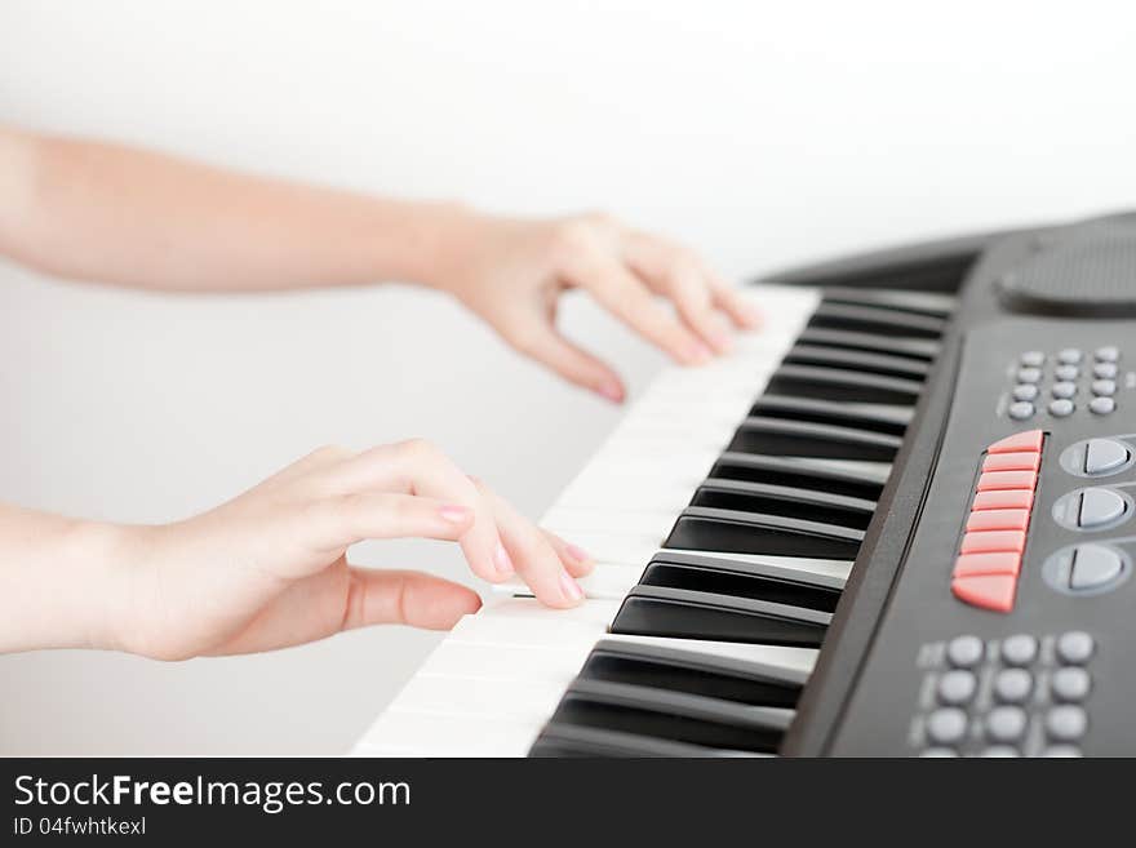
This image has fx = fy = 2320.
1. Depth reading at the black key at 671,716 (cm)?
89.1 centimeters.
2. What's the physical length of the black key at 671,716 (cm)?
8.7 centimeters.
